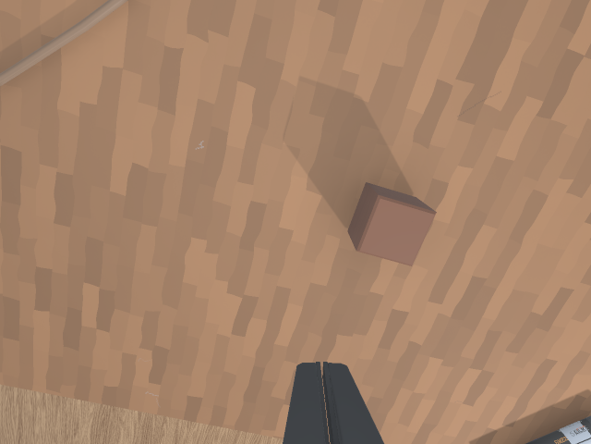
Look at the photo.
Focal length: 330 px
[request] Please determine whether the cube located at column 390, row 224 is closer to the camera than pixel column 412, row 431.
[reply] yes
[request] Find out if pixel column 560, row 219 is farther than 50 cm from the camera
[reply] no
